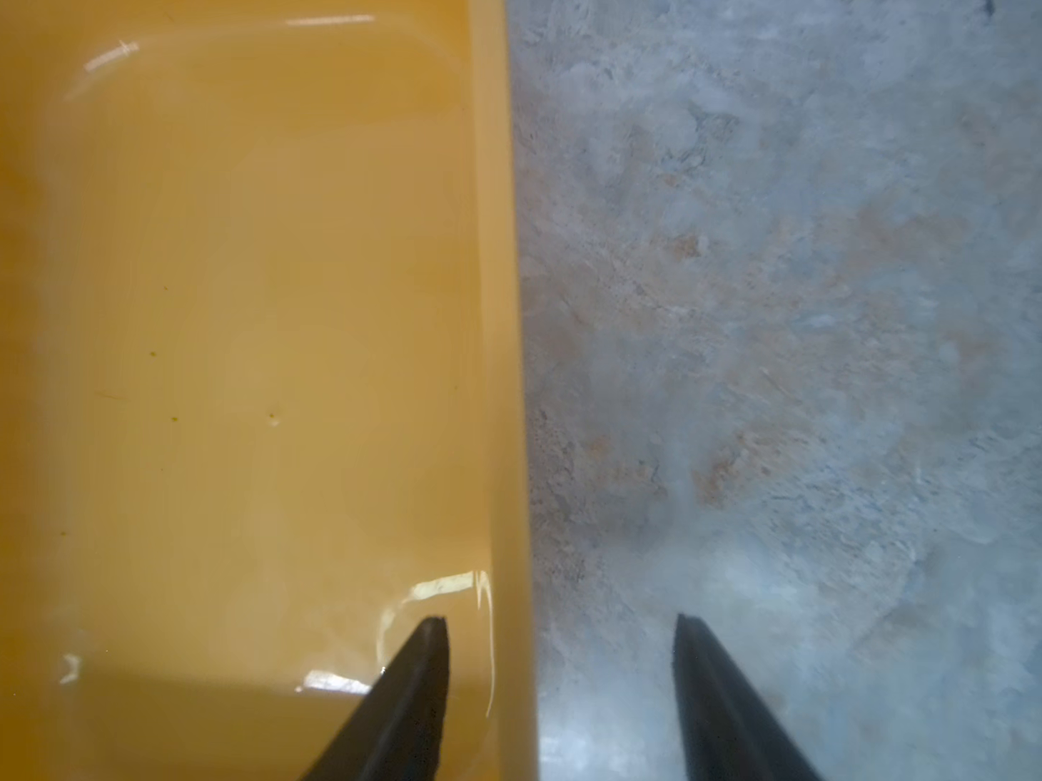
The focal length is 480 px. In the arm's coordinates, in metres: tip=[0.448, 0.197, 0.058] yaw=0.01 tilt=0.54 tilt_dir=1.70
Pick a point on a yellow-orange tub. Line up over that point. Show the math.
Yellow-orange tub: pixel (218, 443)
Where the gripper would land: (567, 571)
Offset right in the picture: about -0.101 m
Offset up in the picture: about 0.034 m
Picture right, in the arm's axes = (cos(yaw), sin(yaw)) = (cos(0.01), sin(0.01)) = (1.000, 0.010)
Picture up, in the arm's axes = (-sin(yaw), cos(yaw)) = (-0.010, 1.000)
Move = offset right * picture right + offset up * picture up = -0.101 * (1.000, 0.010) + 0.034 * (-0.010, 1.000) = (-0.101, 0.033) m
Goal = tip + move = (0.448, 0.197) + (-0.101, 0.033) = (0.347, 0.230) m
Length of the move = sqrt((-0.101)^2 + 0.033^2) = 0.106 m
Lined up before the move (within 0.02 m)? 0.106 >= 0.02, so no
